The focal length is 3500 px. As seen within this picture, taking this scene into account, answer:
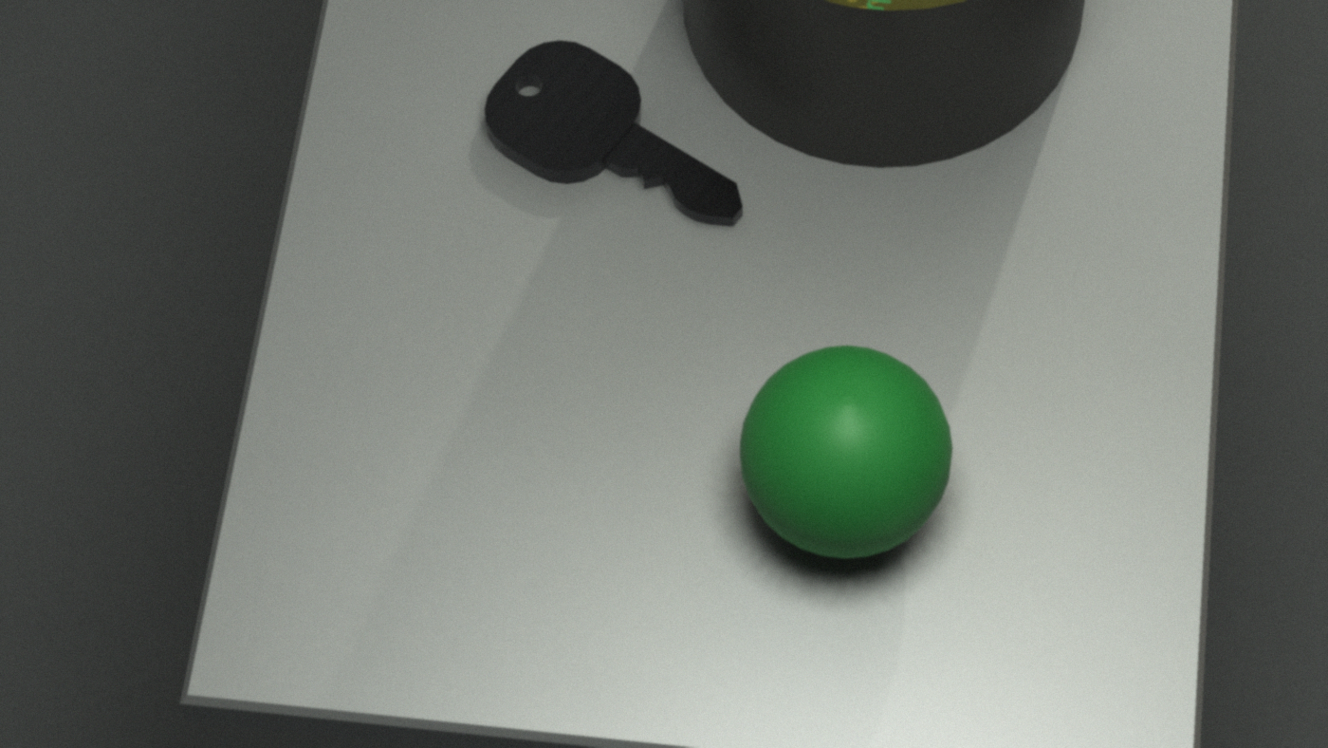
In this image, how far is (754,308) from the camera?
1.638ft

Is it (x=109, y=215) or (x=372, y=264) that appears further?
(x=109, y=215)

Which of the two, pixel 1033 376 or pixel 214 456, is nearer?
pixel 1033 376

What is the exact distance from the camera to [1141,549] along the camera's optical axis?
0.480 meters

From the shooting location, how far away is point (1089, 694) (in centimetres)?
46.9

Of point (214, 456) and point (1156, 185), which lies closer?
point (1156, 185)

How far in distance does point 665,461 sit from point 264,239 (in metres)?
0.202

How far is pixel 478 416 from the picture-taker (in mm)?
492

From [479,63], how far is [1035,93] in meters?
0.082

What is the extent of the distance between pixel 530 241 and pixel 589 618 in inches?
2.39

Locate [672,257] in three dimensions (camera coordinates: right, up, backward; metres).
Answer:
(0.001, 0.017, -0.504)

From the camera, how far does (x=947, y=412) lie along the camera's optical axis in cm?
49.1

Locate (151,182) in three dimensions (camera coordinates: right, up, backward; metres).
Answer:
(-0.099, 0.037, -0.677)

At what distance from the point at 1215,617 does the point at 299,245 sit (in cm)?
20.4

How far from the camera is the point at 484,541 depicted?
1.582ft

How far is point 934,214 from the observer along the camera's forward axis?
0.506 metres

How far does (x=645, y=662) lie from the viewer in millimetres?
473
